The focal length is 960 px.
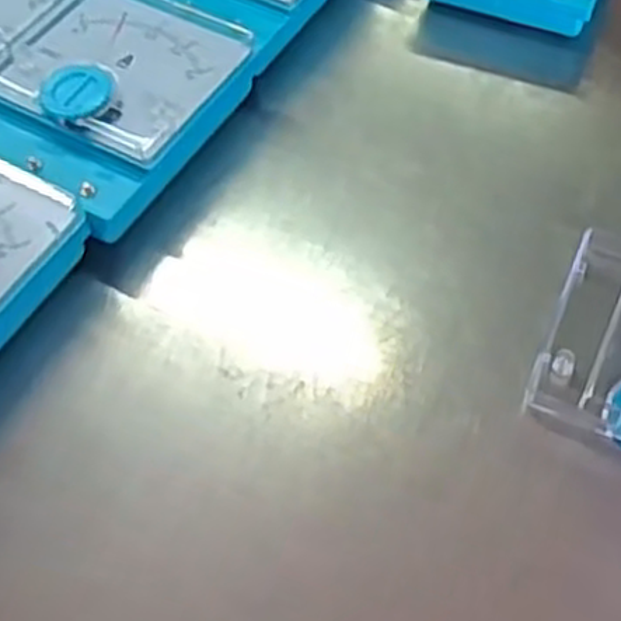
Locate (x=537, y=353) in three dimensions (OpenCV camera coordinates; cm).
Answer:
(9.5, 1.8, 40.0)

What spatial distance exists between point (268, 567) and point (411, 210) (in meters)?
0.164

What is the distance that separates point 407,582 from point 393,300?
11.3cm

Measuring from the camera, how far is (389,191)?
44.9 centimetres

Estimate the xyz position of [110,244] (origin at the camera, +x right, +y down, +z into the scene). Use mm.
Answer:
(-87, -31, 439)

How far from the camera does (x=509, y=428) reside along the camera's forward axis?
387mm

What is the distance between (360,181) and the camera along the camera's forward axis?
45.2 centimetres

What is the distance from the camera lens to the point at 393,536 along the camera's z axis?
378 mm

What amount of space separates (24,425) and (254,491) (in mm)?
101

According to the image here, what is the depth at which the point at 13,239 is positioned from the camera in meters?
0.408

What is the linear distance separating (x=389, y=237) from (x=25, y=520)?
0.183m

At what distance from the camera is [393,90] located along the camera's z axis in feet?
1.590

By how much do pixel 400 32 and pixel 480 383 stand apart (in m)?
0.216

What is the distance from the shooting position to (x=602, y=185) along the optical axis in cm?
44.1

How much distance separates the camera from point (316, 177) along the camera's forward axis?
17.93 inches

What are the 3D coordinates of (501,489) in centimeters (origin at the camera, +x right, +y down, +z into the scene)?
(7.4, 6.7, 37.8)

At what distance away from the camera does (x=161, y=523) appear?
38.5 centimetres

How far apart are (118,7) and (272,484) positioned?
9.64 inches
